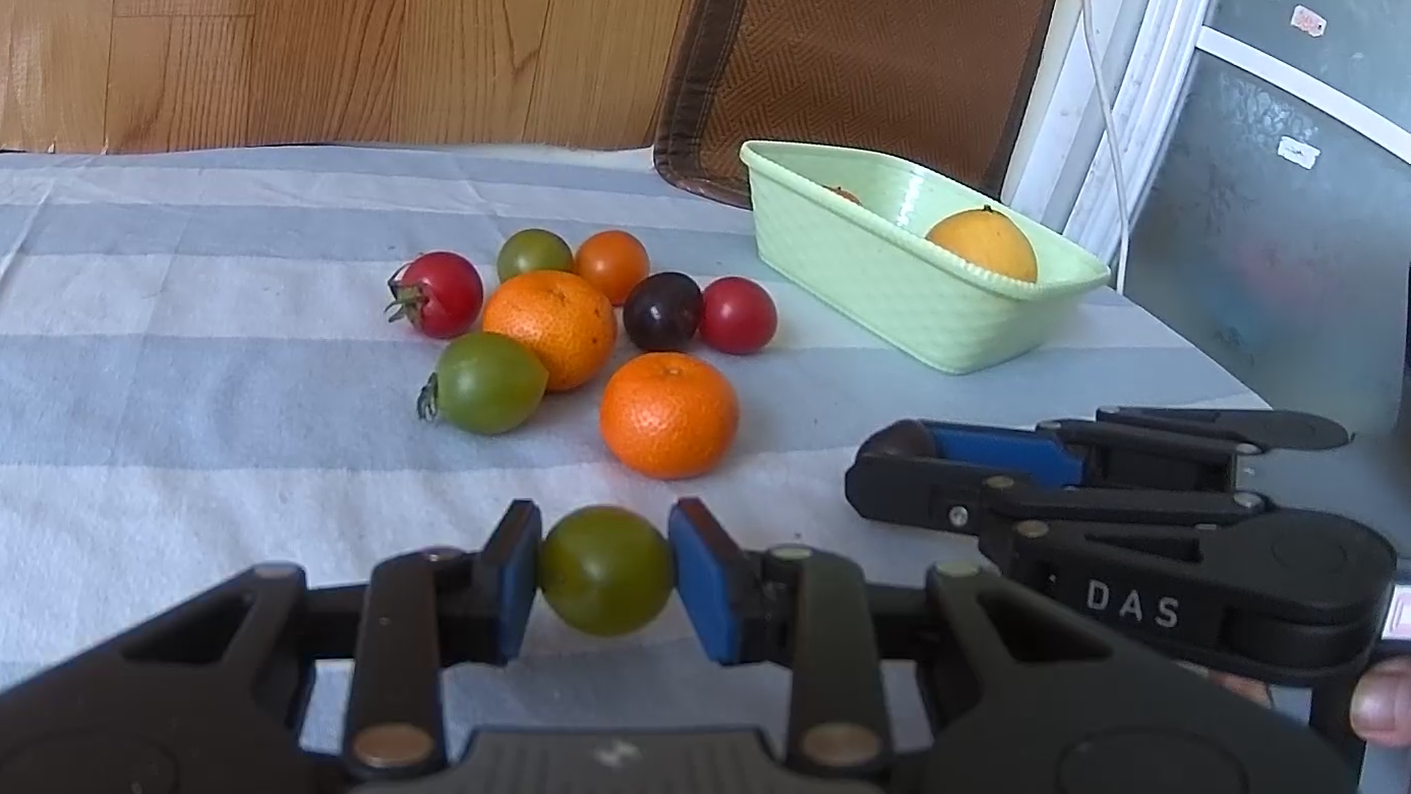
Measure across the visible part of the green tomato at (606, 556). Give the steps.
Real size ≈ 2.6 cm
Opposite edges: (606, 505), (606, 637)
Size in pixels = 637 − 505 = 132 px
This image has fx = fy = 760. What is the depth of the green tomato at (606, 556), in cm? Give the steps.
Distance from the camera = focal length × real size ÷ size in pixels = 760 × 2.6 ÷ 132 = 15.0 cm
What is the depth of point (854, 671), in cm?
7.1
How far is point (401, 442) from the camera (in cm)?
20.1
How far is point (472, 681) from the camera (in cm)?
14.2
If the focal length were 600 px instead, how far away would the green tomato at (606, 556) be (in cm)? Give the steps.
Distance from the camera = focal length × real size ÷ size in pixels = 600 × 2.6 ÷ 132 = 11.8 cm
